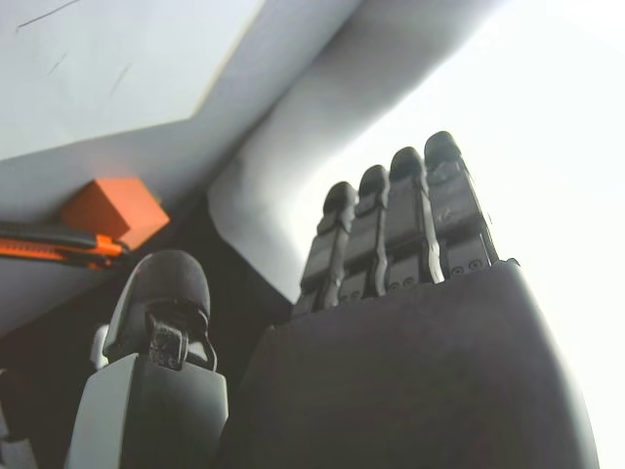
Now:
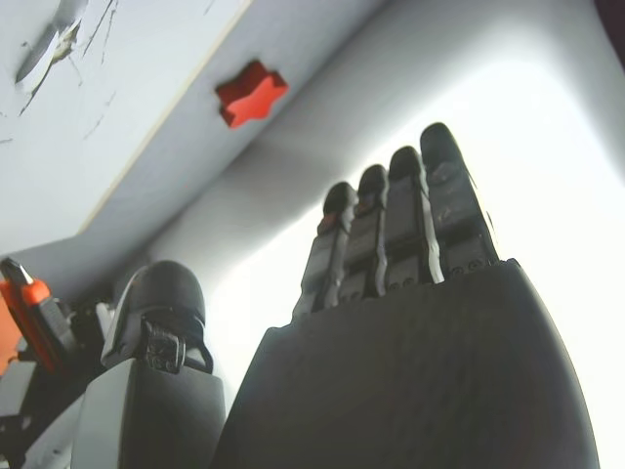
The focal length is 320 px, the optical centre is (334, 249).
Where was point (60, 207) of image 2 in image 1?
[181, 76]
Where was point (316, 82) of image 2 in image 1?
out of view
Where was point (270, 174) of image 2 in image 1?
[365, 56]
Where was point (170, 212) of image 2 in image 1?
[262, 107]
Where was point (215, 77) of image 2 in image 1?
out of view
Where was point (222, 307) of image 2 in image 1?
[310, 207]
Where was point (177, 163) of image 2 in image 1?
[279, 36]
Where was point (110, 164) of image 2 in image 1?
[228, 25]
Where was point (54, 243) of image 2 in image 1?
[171, 125]
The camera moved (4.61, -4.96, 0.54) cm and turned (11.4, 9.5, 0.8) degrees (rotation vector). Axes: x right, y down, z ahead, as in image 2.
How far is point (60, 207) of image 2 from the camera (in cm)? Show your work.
In image 1: (181, 76)
Lens distortion: small
Corrected for the turn = (181, 76) rotated by (-11.4, -9.5, -0.8) degrees = (124, 142)
Shift in y = 142 - 207 = -65 px
Pixels from centre = 142 - 249 = -107 px
Depth = (focal length · move down - pixels from centre · move ahead) / shift = (320 · (-4.96) - (-107) · 0.54) / (-65) = (-1587.2 - (-57.78)) / (-65) = -1529.42 / (-65) = 23.5 cm
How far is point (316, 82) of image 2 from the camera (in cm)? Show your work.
In image 1: out of view, so can't triangulate
Depth by eye ≈ 33.7 cm
